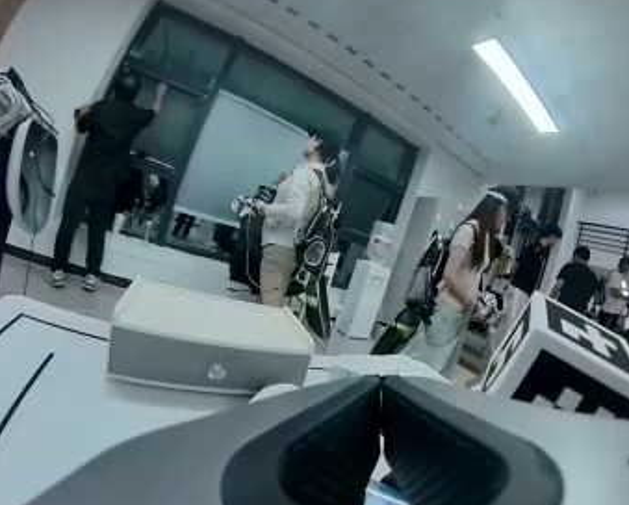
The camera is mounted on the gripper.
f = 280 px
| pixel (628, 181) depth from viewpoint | 204cm |
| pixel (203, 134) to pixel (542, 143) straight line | 374cm |
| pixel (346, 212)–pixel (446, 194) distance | 149cm |
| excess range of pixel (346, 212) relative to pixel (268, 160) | 52cm |
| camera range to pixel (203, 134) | 254cm |
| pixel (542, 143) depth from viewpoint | 251cm |
